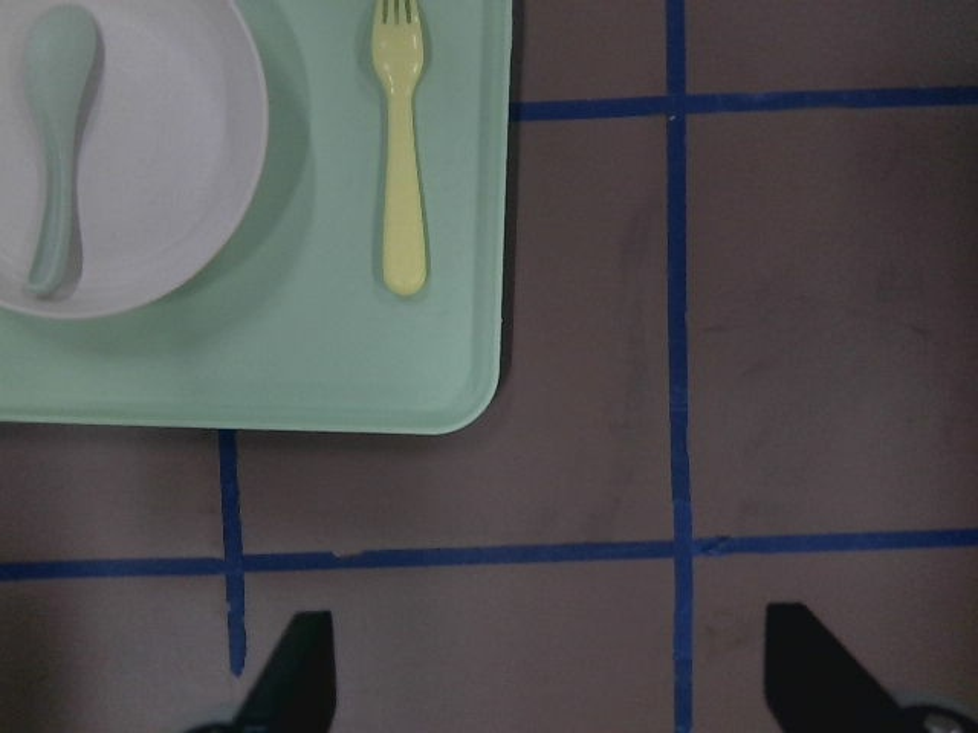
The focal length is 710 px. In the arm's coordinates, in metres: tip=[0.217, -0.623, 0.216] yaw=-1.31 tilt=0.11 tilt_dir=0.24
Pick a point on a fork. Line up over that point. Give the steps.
Fork: pixel (399, 38)
Spot straight below the gripper: (517, 479)
Offset right in the image ≈ -0.058 m
Offset up in the image ≈ 0.230 m
Image right, in the arm's axes = (cos(yaw), sin(yaw)) = (cos(-1.31), sin(-1.31)) = (0.258, -0.966)
Image up, in the arm's axes = (-sin(yaw), cos(yaw)) = (0.966, 0.258)
Move = offset right × image right + offset up × image up = -0.058 × (0.258, -0.966) + 0.230 × (0.966, 0.258) = (0.207, 0.115) m
Target = tip + move = (0.217, -0.623) + (0.207, 0.115) = (0.424, -0.508) m
Length of the move = √(0.207² + 0.115²) = 0.237 m
Lined up before moving (within 0.02 m)? 0.237 ≥ 0.02, so no
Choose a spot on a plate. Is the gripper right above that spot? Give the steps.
Plate: pixel (171, 153)
Spot straight below the gripper: (517, 479)
Offset right in the image ≈ -0.179 m
Offset up in the image ≈ 0.176 m
Image right, in the arm's axes = (cos(yaw), sin(yaw)) = (cos(-1.31), sin(-1.31)) = (0.258, -0.966)
Image up, in the arm's axes = (-sin(yaw), cos(yaw)) = (0.966, 0.258)
Move = offset right × image right + offset up × image up = -0.179 × (0.258, -0.966) + 0.176 × (0.966, 0.258) = (0.124, 0.218) m
Target = tip + move = (0.217, -0.623) + (0.124, 0.218) = (0.341, -0.405) m
Length of the move = √(0.124² + 0.218²) = 0.251 m
Lined up (within 0.02 m)? 0.251 ≥ 0.02, so no
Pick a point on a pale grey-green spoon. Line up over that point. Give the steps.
Pale grey-green spoon: pixel (63, 38)
Spot straight below the gripper: (517, 479)
Offset right in the image ≈ -0.225 m
Offset up in the image ≈ 0.230 m
Image right, in the arm's axes = (cos(yaw), sin(yaw)) = (cos(-1.31), sin(-1.31)) = (0.258, -0.966)
Image up, in the arm's axes = (-sin(yaw), cos(yaw)) = (0.966, 0.258)
Move = offset right × image right + offset up × image up = -0.225 × (0.258, -0.966) + 0.230 × (0.966, 0.258) = (0.164, 0.277) m
Target = tip + move = (0.217, -0.623) + (0.164, 0.277) = (0.381, -0.346) m
Length of the move = √(0.164² + 0.277²) = 0.322 m
Lined up before moving (within 0.02 m)? 0.322 ≥ 0.02, so no
